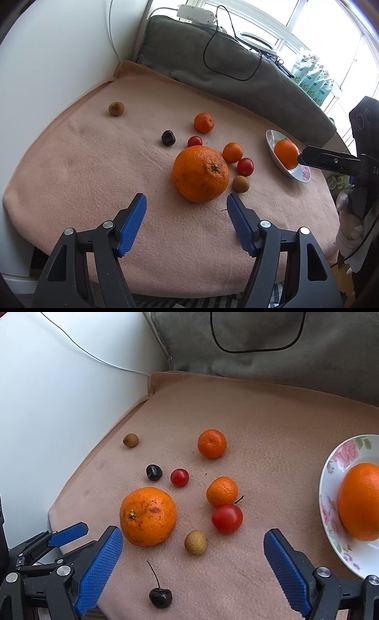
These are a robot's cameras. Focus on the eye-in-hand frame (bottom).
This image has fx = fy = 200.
> how far away is point (132, 325) from the stemmed cherry near (160, 597)
A) 0.732 metres
B) 0.519 metres
B
> Can you tell how far point (287, 417) is from the camera?
A) 0.059 metres
B) 0.283 metres
C) 0.129 metres
D) 0.620 metres
B
> i need the depth for the smaller tomato near (179, 477)
A) 0.185 metres
B) 0.126 metres
C) 0.401 metres
D) 0.273 metres
D
> How much is the distance from the red tomato near (227, 518) to the smaller tomato near (179, 477)?
A) 0.251 metres
B) 0.097 metres
C) 0.156 metres
B
> What's the depth of the red tomato near (227, 518) in this frame?
A) 0.200 metres
B) 0.105 metres
C) 0.055 metres
D) 0.029 metres
A
> Next, the distance between the small brown fruit near (196, 542) and point (48, 457).
A) 0.662 metres
B) 0.353 metres
C) 0.101 metres
D) 0.188 metres
B
